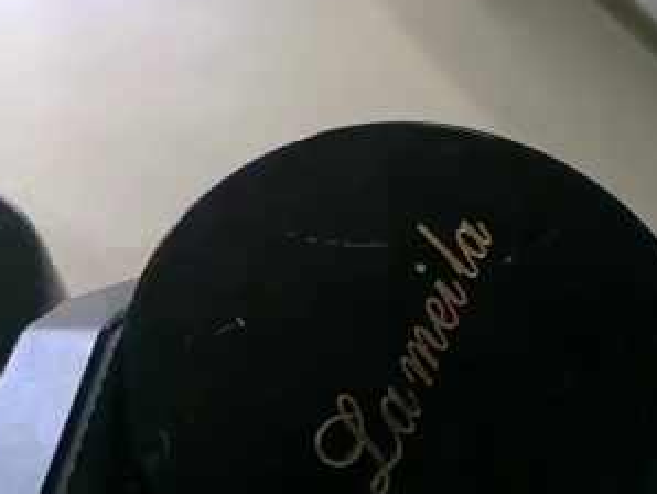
Prompt: What's the as-the-crow-flies distance from pixel x=384, y=411 to pixel x=417, y=351 (inches)?
Response: About 0.2 inches.

Prompt: Estimate, in the real 3D scene, the distance from pixel x=175, y=389 to pixel x=468, y=256. Give it in inches.
Response: The distance is about 1.1 inches.

Prompt: Estimate how far from the lens pixel x=545, y=395 is. Give it in inches.
Response: Approximately 2.8 inches.

